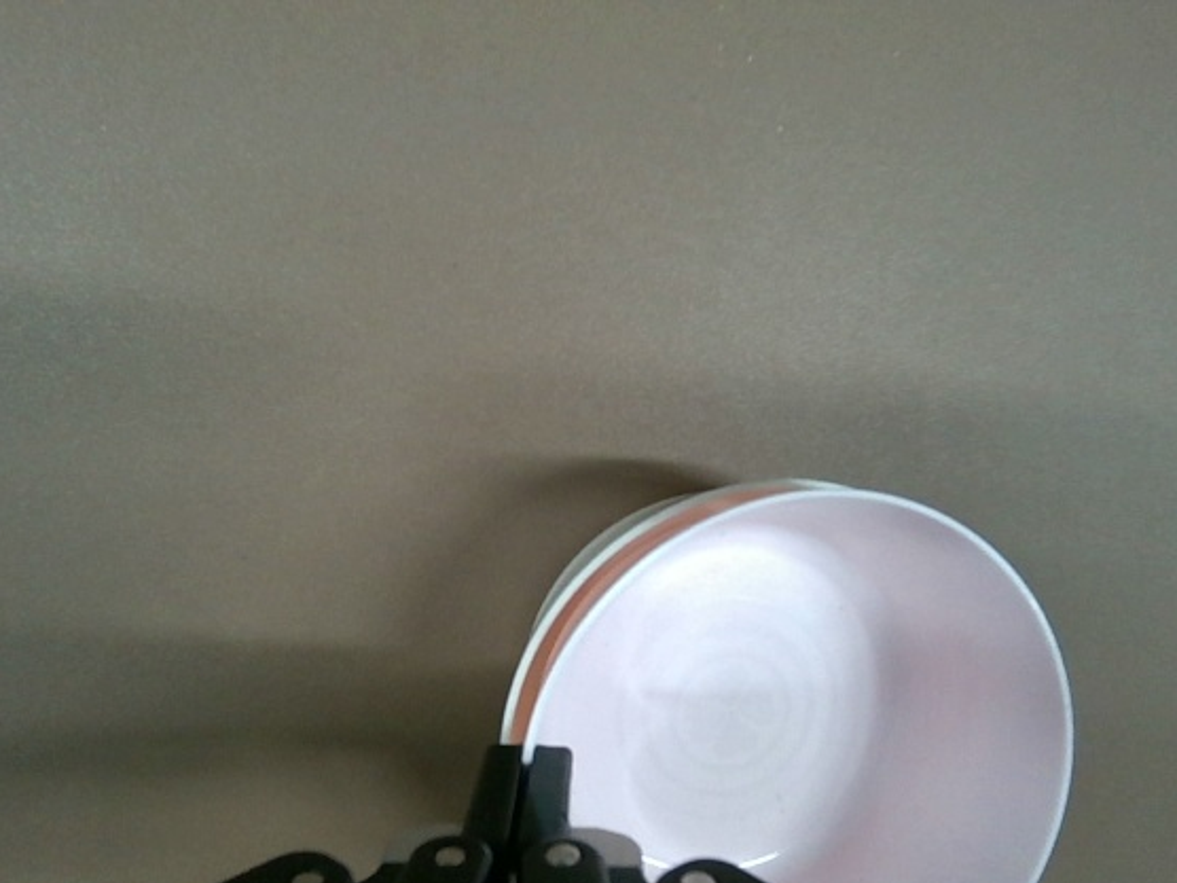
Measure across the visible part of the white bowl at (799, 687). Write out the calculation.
Actual span ≈ 11.9 cm
Edges: (547, 604), (1066, 792)
Span in the image = √((1066 − 547)² + (792 − 604)²) = 552 px
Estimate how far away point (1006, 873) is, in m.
0.18
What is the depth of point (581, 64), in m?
0.18
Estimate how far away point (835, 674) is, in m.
0.20
